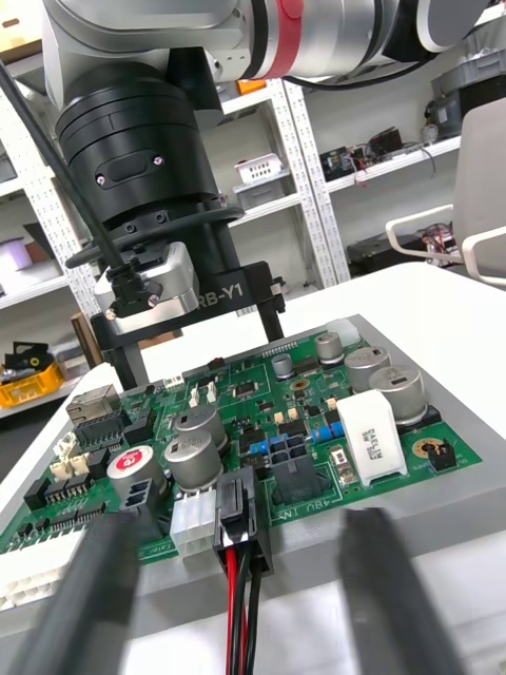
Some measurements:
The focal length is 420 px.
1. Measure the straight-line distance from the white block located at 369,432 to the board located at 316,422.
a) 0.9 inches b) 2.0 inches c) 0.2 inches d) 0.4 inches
b)
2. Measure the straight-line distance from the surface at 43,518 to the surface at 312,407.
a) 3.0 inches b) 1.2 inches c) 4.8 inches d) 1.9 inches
c)
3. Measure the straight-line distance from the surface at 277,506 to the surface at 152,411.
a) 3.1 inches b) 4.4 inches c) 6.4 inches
b)
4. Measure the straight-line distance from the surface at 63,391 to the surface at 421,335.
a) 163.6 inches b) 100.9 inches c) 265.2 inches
b)
